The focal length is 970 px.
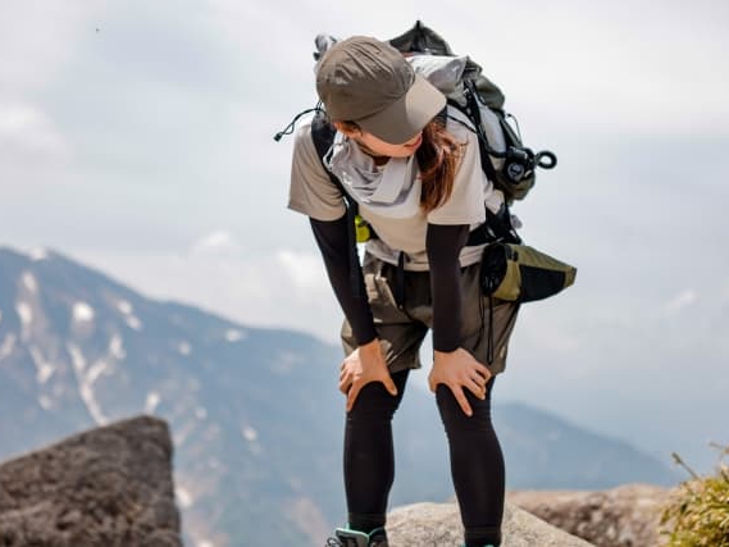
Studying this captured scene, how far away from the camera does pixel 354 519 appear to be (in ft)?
15.2

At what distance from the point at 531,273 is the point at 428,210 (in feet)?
2.39

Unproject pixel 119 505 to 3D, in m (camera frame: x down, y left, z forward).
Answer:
(2.70, 2.85, 11.32)

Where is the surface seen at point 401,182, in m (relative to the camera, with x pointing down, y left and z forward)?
(-0.38, -0.15, 4.02)

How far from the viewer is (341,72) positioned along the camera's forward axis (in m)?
3.77

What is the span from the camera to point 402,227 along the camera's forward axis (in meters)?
4.31

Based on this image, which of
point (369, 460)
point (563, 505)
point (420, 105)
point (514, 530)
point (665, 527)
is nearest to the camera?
point (420, 105)

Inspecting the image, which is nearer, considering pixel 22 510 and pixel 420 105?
pixel 420 105

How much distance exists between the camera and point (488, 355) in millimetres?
4472

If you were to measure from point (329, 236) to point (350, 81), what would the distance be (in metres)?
0.93

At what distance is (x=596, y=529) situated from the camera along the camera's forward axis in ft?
28.4

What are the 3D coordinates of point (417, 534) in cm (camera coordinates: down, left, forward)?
(152, -31, 564)

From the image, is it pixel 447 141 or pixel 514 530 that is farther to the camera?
pixel 514 530

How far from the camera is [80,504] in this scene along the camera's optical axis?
11020mm

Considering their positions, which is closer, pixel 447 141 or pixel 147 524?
pixel 447 141

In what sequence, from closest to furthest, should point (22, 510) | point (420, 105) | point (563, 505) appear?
point (420, 105) < point (563, 505) < point (22, 510)

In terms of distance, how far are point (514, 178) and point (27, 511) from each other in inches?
326

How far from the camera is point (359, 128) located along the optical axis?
3897mm

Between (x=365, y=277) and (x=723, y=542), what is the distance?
227 cm

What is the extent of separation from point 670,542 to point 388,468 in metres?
1.92

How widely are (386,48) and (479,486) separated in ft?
6.45

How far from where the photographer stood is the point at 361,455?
15.0 feet

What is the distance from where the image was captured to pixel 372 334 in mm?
4531
